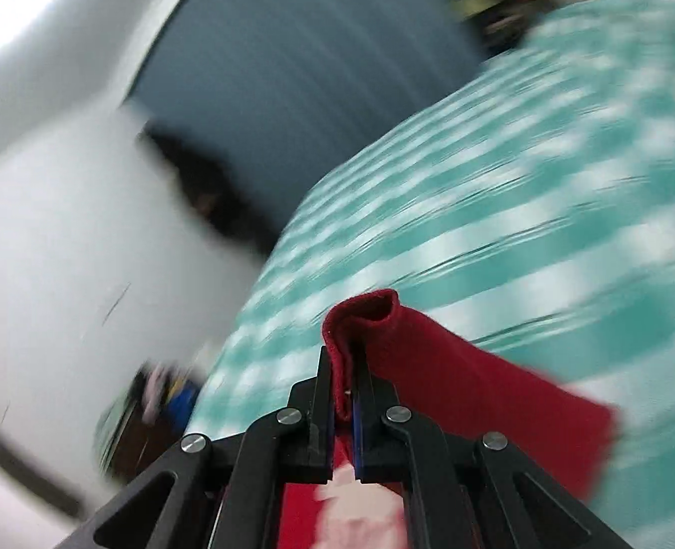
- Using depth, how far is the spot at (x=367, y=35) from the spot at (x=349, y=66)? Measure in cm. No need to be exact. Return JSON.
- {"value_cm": 27}
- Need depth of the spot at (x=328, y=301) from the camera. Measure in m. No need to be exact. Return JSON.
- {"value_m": 0.69}
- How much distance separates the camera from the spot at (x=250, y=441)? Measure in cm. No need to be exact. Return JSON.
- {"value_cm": 7}
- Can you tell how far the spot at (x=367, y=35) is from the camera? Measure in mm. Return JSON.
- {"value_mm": 1585}
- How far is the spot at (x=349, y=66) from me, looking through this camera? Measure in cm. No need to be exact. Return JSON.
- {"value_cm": 178}
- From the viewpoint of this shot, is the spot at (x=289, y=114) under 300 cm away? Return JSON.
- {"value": true}
